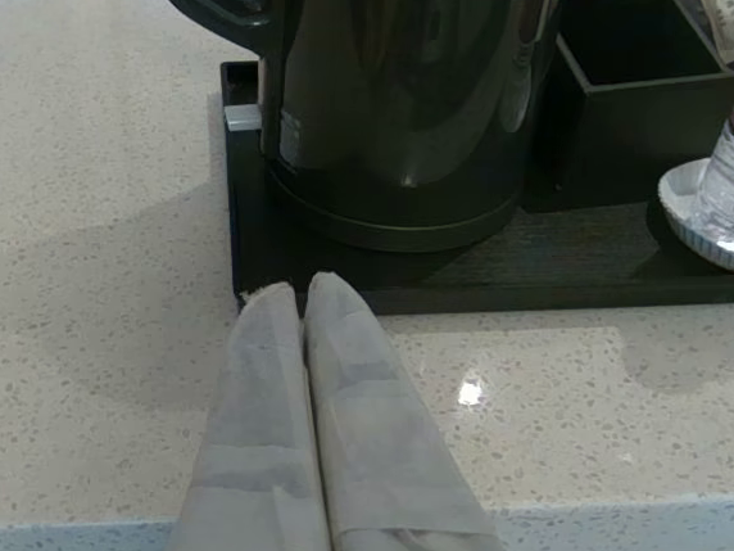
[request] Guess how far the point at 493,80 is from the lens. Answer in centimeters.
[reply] 37.7cm
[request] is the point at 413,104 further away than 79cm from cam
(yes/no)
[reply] No
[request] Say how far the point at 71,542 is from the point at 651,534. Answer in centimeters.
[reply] 23.0cm
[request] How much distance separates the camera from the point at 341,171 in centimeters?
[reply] 39.7cm
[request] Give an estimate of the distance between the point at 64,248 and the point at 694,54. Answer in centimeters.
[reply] 35.8cm
